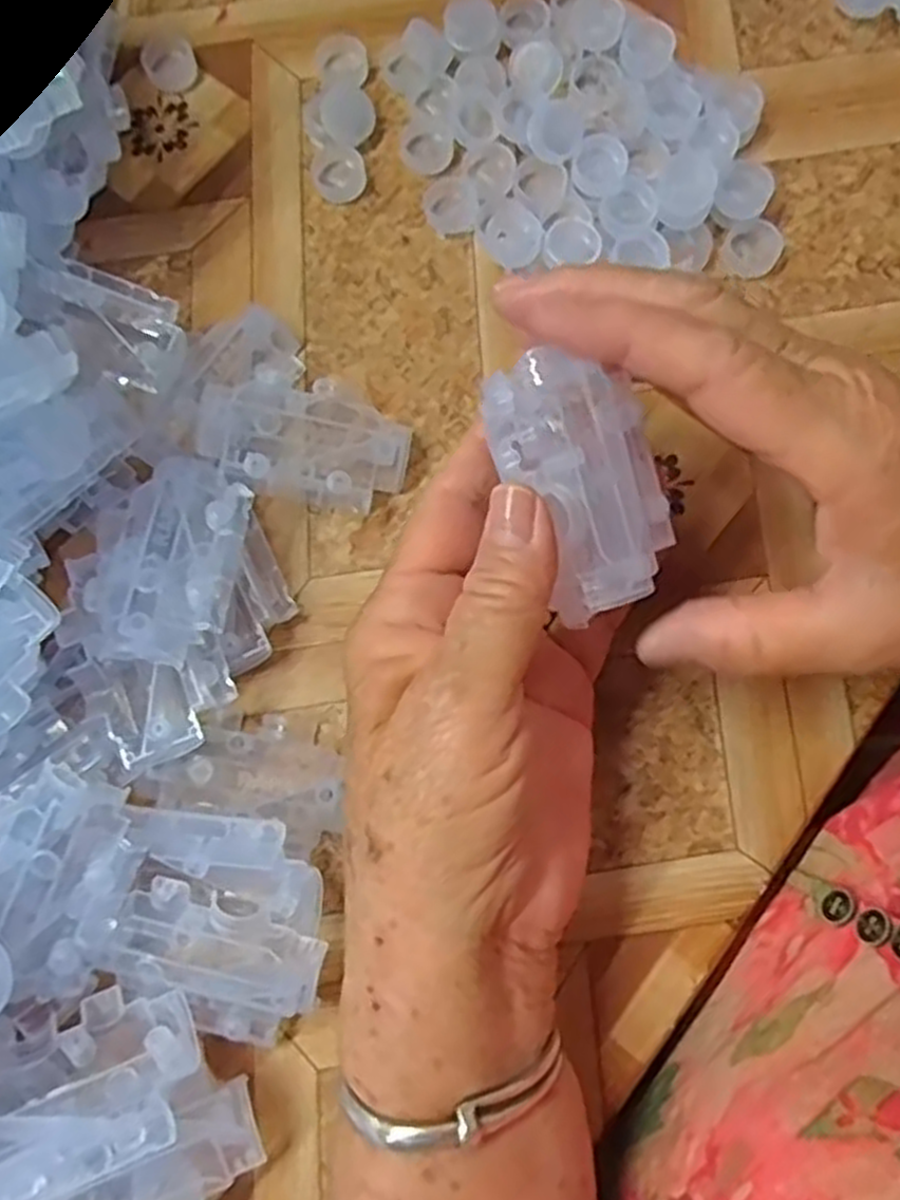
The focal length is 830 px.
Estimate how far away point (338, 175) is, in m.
0.318
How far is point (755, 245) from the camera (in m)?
0.306
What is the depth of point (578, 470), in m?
0.213
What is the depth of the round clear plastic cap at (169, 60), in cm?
33.1
